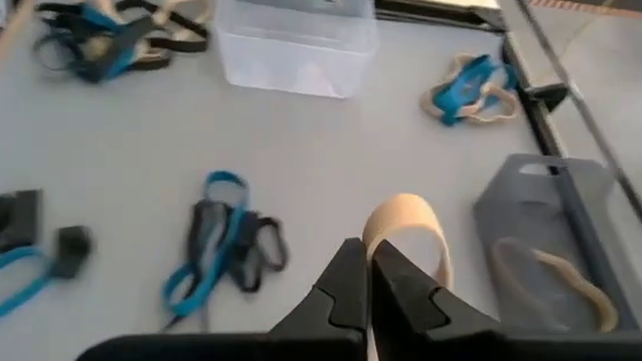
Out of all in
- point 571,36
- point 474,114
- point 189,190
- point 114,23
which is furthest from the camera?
point 571,36

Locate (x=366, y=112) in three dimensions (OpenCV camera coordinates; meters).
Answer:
(0.063, -0.093, 0.514)

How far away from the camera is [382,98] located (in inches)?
21.01

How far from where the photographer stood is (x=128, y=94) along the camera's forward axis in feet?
1.510

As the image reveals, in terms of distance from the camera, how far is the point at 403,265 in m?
0.085

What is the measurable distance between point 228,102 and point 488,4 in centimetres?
54.1

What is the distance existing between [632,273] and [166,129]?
0.537 metres

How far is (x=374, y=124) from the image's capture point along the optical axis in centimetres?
50.3

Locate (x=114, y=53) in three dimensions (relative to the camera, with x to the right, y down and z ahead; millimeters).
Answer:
(-247, -152, 457)

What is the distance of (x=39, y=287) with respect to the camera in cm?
32.3

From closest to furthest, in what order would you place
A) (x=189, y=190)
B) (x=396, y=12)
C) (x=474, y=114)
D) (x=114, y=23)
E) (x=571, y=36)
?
(x=189, y=190) < (x=114, y=23) < (x=474, y=114) < (x=396, y=12) < (x=571, y=36)

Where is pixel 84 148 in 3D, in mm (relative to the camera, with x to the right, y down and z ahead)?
(-256, -34, 411)

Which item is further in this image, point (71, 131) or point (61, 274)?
point (71, 131)

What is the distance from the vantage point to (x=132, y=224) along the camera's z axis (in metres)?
0.373

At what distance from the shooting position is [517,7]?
8.115 feet

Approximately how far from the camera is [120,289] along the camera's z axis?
337 mm

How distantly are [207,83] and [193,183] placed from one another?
0.505 ft

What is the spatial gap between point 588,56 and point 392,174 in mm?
2532

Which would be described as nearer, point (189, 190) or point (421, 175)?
point (189, 190)

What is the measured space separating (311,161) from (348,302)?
0.389 metres

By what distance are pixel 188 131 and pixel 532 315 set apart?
412mm

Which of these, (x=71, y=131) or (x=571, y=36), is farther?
(x=571, y=36)

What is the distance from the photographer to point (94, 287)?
334 mm
